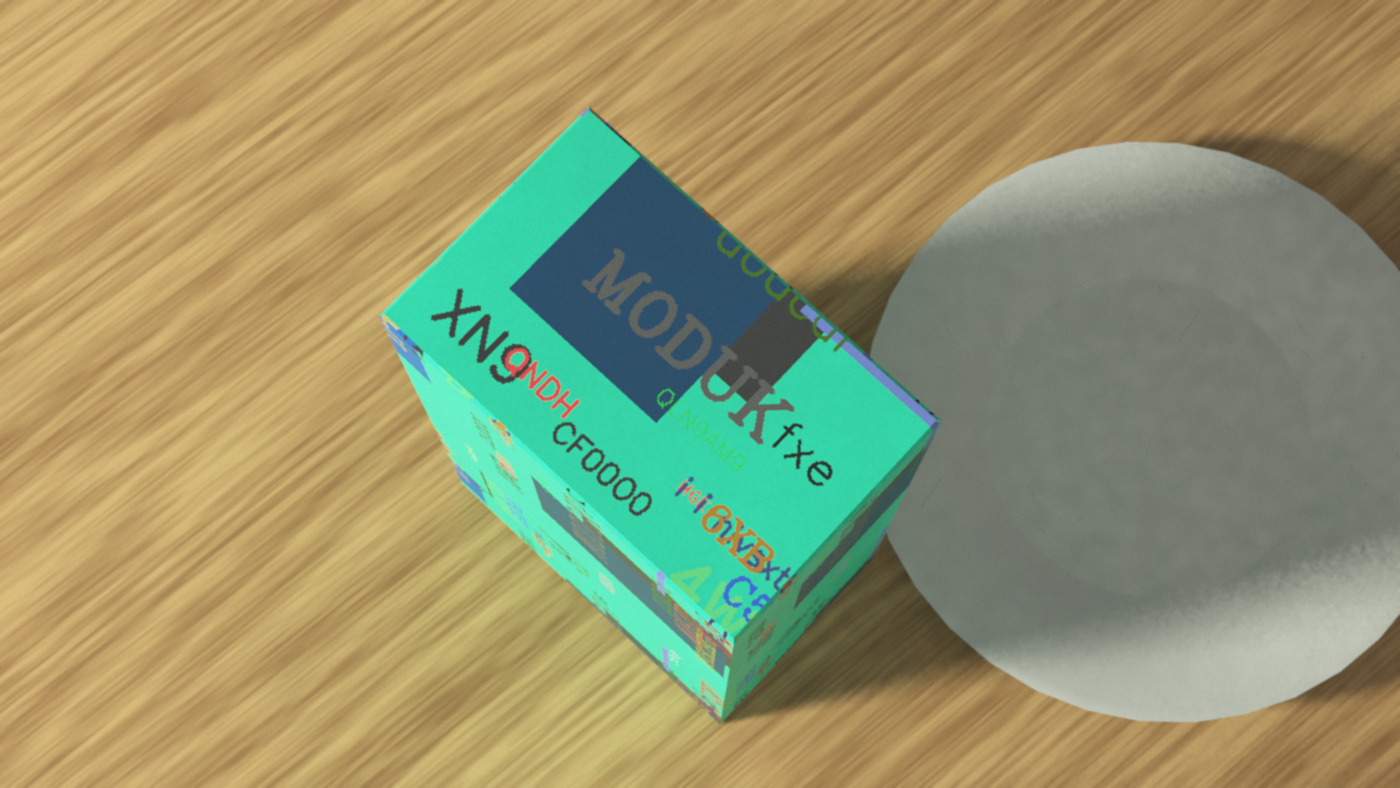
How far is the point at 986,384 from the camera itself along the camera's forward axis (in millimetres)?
601

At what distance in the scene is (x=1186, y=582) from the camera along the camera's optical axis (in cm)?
59.0

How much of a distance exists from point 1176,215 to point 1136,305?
0.03m

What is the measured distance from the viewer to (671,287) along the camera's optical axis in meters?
0.44

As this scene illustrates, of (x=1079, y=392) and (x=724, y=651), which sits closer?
(x=724, y=651)

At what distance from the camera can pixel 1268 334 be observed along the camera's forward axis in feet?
1.99

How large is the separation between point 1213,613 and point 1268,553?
0.02m

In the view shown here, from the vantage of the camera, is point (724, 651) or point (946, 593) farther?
point (946, 593)

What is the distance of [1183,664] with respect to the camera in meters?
0.58

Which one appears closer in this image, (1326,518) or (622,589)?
(622,589)

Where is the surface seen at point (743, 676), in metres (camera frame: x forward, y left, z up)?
(0.516, -0.010, -0.065)

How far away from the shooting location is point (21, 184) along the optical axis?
61.7 cm

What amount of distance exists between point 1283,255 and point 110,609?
32.3 centimetres

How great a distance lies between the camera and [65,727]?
583 mm

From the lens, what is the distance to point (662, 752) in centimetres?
58.3

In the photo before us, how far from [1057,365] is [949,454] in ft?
0.13

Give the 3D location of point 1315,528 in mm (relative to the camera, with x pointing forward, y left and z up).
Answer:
(590, -161, -35)
